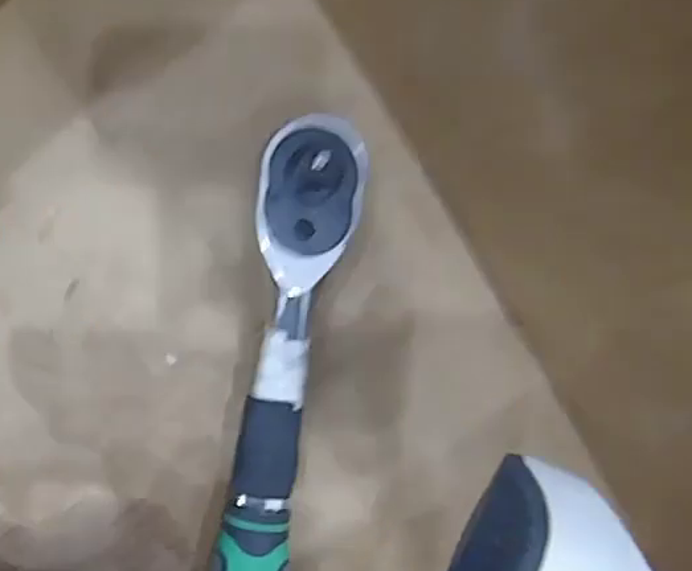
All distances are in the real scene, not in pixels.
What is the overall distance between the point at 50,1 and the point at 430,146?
0.118 metres

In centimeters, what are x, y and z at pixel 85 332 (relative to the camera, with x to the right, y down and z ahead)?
(-8.5, 1.5, 20.1)

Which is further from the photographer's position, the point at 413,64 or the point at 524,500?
the point at 413,64

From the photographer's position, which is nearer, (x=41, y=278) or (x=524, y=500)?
(x=524, y=500)

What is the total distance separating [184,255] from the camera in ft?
0.674

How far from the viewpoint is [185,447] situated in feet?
0.690

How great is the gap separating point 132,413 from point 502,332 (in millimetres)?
125

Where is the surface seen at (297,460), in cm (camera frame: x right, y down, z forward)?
(-1.5, 5.6, 19.8)

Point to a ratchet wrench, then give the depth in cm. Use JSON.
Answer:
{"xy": [273, 424], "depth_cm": 19.4}

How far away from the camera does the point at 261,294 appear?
0.211 m

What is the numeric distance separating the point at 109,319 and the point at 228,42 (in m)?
0.091

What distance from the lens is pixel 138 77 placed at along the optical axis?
0.198m

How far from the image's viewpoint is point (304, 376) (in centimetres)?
20.0

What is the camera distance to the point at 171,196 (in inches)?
8.00

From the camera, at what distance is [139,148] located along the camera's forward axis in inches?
7.88

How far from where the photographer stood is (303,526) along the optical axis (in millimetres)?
219

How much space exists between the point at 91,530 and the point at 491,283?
16.0cm
